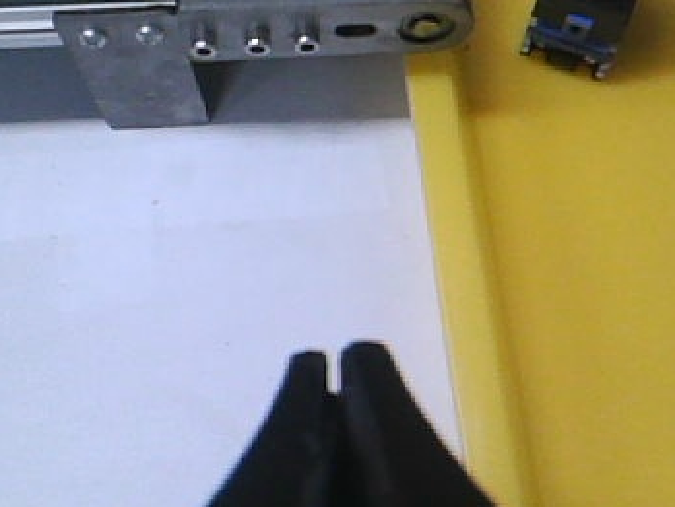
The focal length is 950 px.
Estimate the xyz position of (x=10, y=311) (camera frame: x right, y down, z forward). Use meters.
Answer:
(-0.101, 0.018, 0.300)

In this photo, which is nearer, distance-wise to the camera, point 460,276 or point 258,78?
point 460,276

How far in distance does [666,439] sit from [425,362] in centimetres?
7.2

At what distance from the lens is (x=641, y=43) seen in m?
0.326

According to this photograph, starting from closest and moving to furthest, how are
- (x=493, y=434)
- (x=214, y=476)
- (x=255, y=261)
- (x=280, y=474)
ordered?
1. (x=280, y=474)
2. (x=493, y=434)
3. (x=214, y=476)
4. (x=255, y=261)

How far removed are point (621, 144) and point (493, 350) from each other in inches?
3.74

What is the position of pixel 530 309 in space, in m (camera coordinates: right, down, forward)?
(0.059, 0.017, 0.298)

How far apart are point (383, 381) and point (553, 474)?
194 mm

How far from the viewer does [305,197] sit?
312 mm

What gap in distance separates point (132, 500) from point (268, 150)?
0.116m

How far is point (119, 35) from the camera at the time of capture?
0.262 m

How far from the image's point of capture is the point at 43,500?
283 mm

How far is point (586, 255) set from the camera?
0.303m

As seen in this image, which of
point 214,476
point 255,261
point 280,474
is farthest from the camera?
point 255,261

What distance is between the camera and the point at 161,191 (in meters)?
0.313

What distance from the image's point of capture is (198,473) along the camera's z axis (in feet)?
0.937

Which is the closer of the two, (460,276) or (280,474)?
(280,474)

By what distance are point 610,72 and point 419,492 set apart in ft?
0.878

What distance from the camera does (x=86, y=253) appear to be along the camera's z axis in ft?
1.004

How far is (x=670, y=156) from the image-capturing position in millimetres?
313

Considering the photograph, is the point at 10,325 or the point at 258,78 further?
the point at 258,78

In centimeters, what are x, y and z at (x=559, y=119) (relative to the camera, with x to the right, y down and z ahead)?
(7.4, -4.5, 31.7)

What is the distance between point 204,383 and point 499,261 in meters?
0.098
